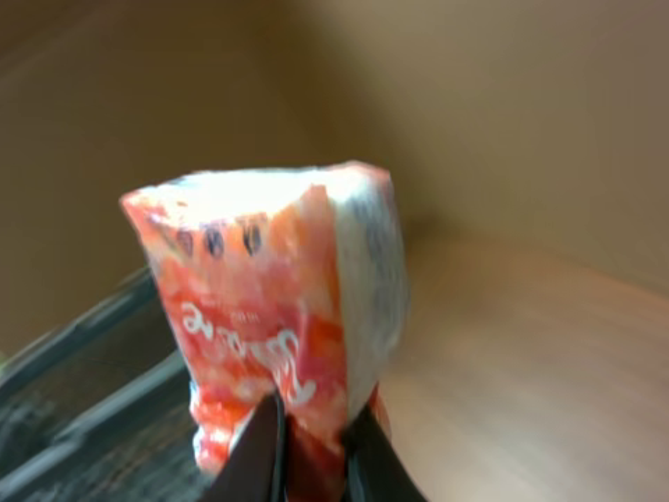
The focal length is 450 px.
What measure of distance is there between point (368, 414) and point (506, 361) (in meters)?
0.520

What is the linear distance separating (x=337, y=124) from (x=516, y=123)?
1.344 ft

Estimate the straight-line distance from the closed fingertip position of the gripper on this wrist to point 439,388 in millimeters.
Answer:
508

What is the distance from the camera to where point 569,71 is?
1.279 ft

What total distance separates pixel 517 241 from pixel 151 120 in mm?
602

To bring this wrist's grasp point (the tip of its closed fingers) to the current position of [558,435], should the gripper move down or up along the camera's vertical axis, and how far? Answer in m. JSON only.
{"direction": "down", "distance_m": 0.147}

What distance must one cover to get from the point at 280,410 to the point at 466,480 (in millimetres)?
450

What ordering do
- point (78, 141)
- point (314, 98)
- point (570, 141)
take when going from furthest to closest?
point (314, 98), point (78, 141), point (570, 141)

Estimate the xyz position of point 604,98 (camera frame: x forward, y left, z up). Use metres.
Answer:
(0.380, -0.223, 0.127)

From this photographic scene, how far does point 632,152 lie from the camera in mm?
394

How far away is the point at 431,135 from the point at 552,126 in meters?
0.223

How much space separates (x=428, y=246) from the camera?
828mm

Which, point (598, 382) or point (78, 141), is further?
point (78, 141)

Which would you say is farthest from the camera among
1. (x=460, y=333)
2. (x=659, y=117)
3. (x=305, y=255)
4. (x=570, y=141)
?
(x=460, y=333)

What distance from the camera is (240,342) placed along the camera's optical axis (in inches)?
3.47

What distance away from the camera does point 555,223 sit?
0.559m

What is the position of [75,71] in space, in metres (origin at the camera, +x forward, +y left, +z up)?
(0.671, 0.396, 0.274)

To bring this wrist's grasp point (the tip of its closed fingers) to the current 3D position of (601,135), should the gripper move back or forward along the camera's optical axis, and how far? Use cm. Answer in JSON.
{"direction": "forward", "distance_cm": 31.6}

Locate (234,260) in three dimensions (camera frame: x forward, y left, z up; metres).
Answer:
(0.079, 0.018, -0.002)

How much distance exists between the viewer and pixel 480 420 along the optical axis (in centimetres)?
50.4

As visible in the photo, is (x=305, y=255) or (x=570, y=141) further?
(x=570, y=141)

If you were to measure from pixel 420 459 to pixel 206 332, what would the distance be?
47.7 cm

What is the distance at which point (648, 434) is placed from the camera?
16.24 inches

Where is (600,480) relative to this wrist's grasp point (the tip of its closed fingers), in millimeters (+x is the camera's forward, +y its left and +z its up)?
(307, -236, -166)

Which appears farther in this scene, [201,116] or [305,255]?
[201,116]

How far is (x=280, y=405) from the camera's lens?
84mm

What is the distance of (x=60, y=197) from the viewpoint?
2.302 ft
